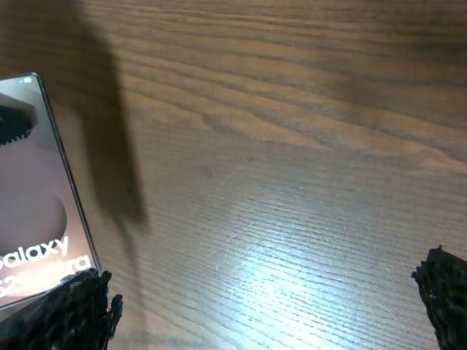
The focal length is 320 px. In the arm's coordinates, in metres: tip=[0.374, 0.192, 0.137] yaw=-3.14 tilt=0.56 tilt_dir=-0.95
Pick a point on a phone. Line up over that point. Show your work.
Phone: at (12, 188)
Where the gripper would land: (321, 224)
Offset right in the image ≈ -0.215 m
Offset up in the image ≈ 0.025 m
Image right, in the arm's axes = (cos(yaw), sin(yaw)) = (cos(-3.14), sin(-3.14)) = (-1.000, -0.002)
Image up, in the arm's axes = (-sin(yaw), cos(yaw)) = (0.002, -1.000)
Move = offset right * image right + offset up * image up = -0.215 * (-1.000, -0.002) + 0.025 * (0.002, -1.000) = (0.215, -0.025) m
New position = tip + move = (0.374, 0.192) + (0.215, -0.025) = (0.589, 0.167) m
Length of the move = sqrt(0.215^2 + (-0.025)^2) = 0.216 m
Already lined up (within 0.02 m)? 0.216 >= 0.02, so no
